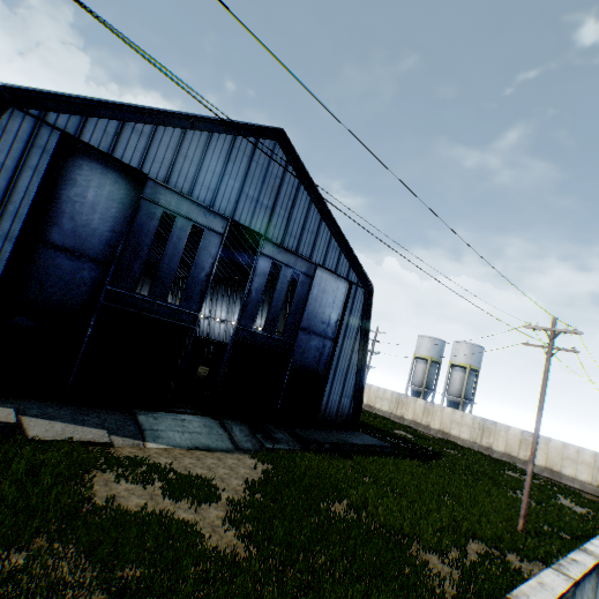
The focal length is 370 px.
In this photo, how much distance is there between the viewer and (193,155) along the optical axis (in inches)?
746

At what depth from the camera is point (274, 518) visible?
11520mm

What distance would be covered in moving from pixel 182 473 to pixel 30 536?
17.9 feet

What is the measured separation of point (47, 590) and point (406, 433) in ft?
124

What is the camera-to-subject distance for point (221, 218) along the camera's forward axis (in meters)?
20.0

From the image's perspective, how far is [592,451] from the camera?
32409 millimetres

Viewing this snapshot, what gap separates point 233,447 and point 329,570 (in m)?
9.48

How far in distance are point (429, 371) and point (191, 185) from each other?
45300 mm

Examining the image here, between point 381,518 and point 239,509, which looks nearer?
point 239,509

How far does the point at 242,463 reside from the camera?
53.1ft

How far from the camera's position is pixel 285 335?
2335 centimetres

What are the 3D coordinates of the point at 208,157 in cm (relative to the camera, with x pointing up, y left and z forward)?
(743, 471, 1945)

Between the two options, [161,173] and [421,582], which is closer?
[421,582]

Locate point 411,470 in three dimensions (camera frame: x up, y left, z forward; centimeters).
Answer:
(-1004, -664, 2158)

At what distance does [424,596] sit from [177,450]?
34.4ft

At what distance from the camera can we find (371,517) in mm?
12820

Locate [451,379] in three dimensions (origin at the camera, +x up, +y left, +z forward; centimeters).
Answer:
(-1093, -2110, 5012)

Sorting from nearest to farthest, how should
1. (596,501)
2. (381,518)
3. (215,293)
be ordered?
1. (381,518)
2. (596,501)
3. (215,293)

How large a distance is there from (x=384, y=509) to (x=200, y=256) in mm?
14303

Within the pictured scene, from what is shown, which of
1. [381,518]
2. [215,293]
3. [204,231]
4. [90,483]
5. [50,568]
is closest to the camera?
[50,568]

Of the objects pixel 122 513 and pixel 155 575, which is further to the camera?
pixel 122 513

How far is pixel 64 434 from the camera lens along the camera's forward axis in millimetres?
13504

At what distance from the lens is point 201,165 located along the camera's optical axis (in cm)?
1924
